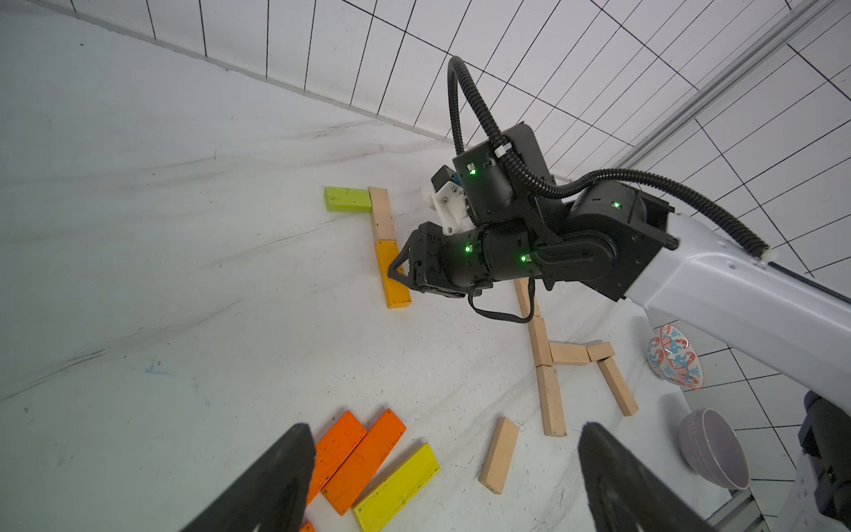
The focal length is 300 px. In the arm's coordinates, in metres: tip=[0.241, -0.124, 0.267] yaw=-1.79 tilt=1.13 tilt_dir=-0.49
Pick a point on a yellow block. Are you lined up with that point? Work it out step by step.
Yellow block: pixel (396, 488)
Spot straight below the gripper: (306, 466)
Gap right in the picture ≈ 0.086 m
Gap up in the picture ≈ -0.017 m
Picture right, in the arm's axes = (cos(yaw), sin(yaw)) = (cos(-1.79), sin(-1.79)) = (-0.217, -0.976)
Picture up, in the arm's axes = (-sin(yaw), cos(yaw)) = (0.976, -0.217)
Move = gap right × picture right + gap up × picture up = 0.086 × (-0.217, -0.976) + (-0.017) × (0.976, -0.217) = (-0.035, -0.080) m
Target = tip + move = (0.241, -0.124) + (-0.035, -0.080) = (0.206, -0.204) m
Distance to move = √((-0.035)² + (-0.080)²) = 0.087 m
Lined up (within 0.02 m)? 0.087 ≥ 0.02, so no
